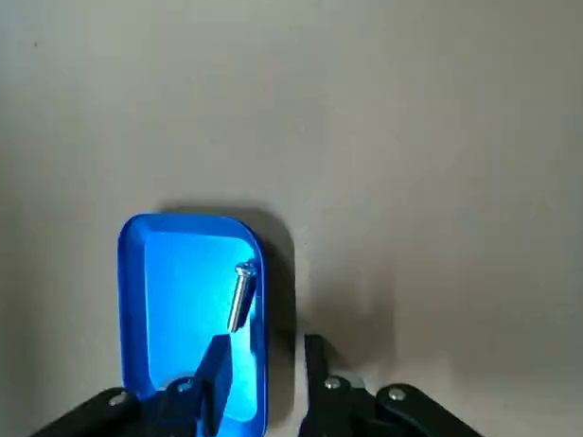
### At which pixel can you see a screw, and how far away, in millimeters?
x=241, y=294, 160 millimetres

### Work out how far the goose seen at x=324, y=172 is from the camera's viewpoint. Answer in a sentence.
I don't see the goose anywhere in the frame.

### In this image, is the tray over 80 millimetres away from the camera?
yes

### So how far away from us is pixel x=392, y=251 in this picture? Answer in a sentence.
It's roughly 140 millimetres from the lens.

### between pixel x=165, y=180 and pixel x=531, y=306 which is further from camera
Answer in a sentence.
I think pixel x=165, y=180.

